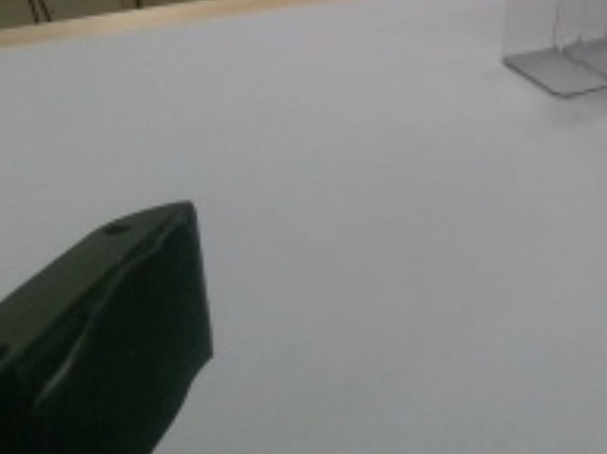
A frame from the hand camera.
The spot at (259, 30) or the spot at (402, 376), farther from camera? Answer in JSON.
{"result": "spot at (259, 30)"}
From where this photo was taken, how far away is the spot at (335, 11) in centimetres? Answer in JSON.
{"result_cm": 45.3}
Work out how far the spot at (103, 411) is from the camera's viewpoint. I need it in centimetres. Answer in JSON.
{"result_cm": 7.6}
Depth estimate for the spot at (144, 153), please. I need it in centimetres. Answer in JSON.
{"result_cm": 31.7}
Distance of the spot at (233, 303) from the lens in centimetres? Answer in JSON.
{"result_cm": 23.8}
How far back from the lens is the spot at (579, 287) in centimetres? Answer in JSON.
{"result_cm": 23.2}
